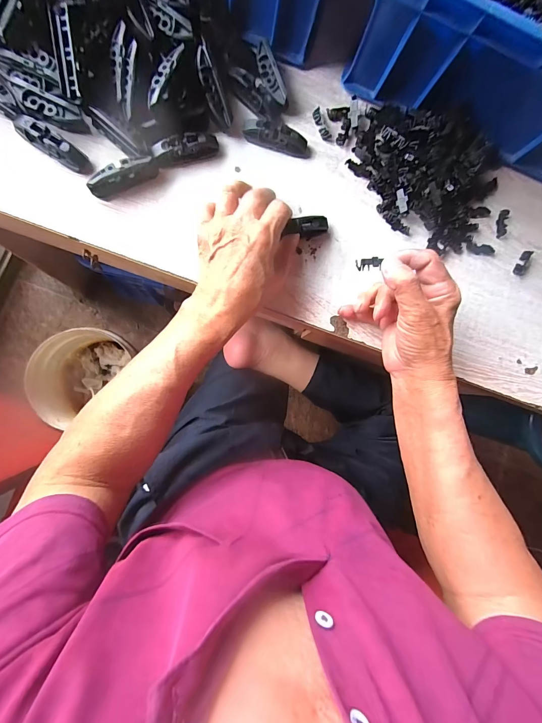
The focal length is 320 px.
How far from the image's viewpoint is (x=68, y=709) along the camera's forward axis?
14.5 centimetres

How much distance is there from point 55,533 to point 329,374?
1.444ft

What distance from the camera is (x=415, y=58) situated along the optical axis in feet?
1.08

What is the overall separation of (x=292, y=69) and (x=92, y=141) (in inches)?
9.49

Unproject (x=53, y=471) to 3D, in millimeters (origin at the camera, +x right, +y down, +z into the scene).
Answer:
(-190, 96, 280)

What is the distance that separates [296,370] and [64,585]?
1.328 feet

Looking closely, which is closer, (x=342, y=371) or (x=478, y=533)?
(x=478, y=533)

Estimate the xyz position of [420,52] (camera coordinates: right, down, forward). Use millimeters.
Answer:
(151, -312, 324)

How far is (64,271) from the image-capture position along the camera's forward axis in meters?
0.86

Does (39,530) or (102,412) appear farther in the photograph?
(102,412)

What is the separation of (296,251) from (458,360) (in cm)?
23.4

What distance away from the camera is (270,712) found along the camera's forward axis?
0.493ft

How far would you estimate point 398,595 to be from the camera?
9.46 inches

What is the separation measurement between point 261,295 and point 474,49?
0.32 m

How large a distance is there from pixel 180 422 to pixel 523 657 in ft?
1.51

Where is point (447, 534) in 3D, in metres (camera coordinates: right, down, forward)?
(0.160, 0.157, 0.291)

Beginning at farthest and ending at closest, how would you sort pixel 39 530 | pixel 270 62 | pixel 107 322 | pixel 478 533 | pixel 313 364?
pixel 107 322 → pixel 313 364 → pixel 270 62 → pixel 478 533 → pixel 39 530

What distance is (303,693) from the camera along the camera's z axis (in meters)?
0.16

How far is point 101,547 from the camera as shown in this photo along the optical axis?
261mm

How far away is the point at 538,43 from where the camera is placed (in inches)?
11.10

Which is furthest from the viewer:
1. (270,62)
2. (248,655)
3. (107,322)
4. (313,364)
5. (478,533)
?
(107,322)

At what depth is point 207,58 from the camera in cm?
32.1

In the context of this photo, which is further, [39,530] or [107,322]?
[107,322]
